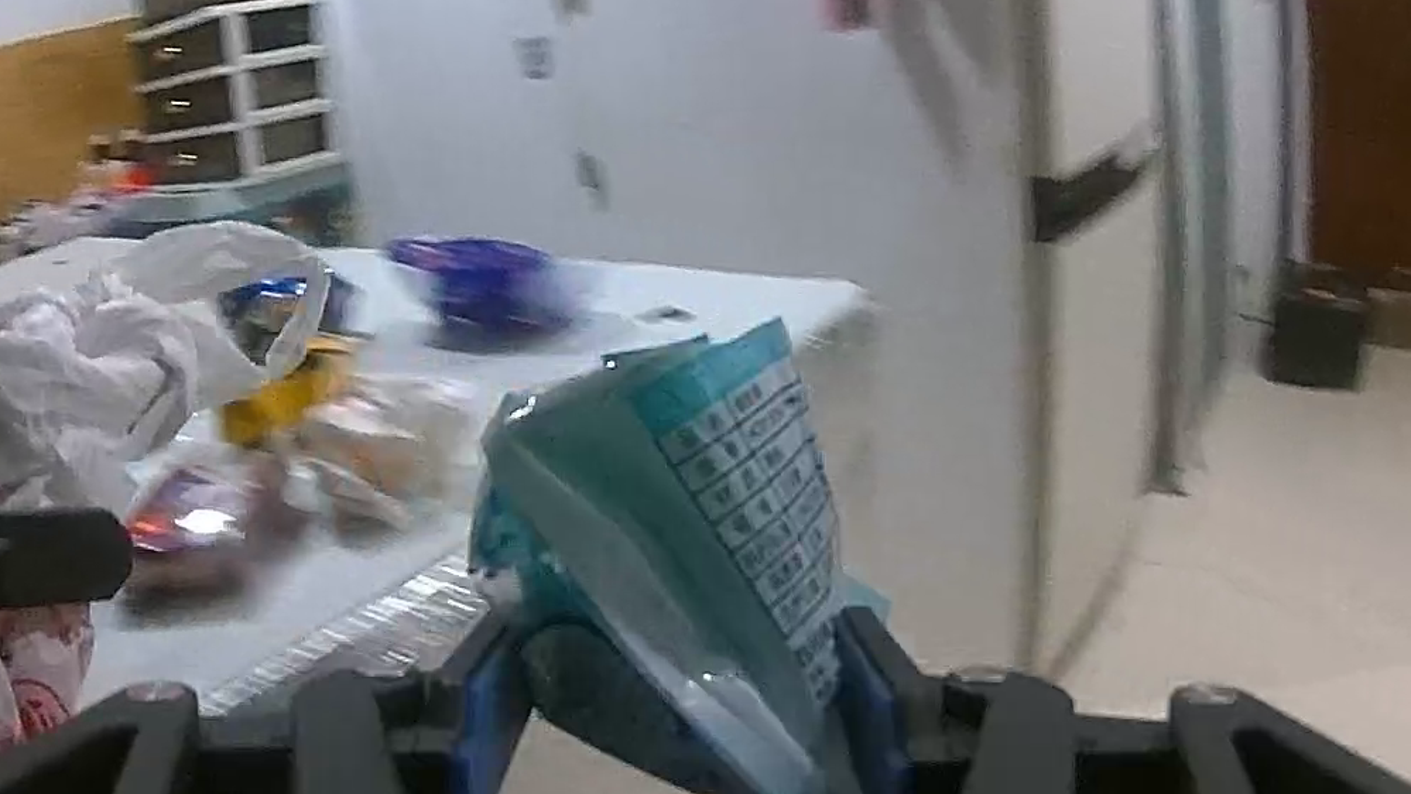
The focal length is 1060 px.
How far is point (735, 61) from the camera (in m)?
1.212
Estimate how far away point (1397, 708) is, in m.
1.143
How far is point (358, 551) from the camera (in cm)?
36.6
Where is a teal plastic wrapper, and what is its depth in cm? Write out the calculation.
Pixel: (656, 500)
Edge pixels: (539, 704), (835, 622)
Apparent size = √((835 − 539)² + (704 − 622)²) = 307 px
Actual size ≈ 3.7 cm
Depth = focal length × actual size / apparent size = 1060 × 3.7 / 307 = 12.8 cm
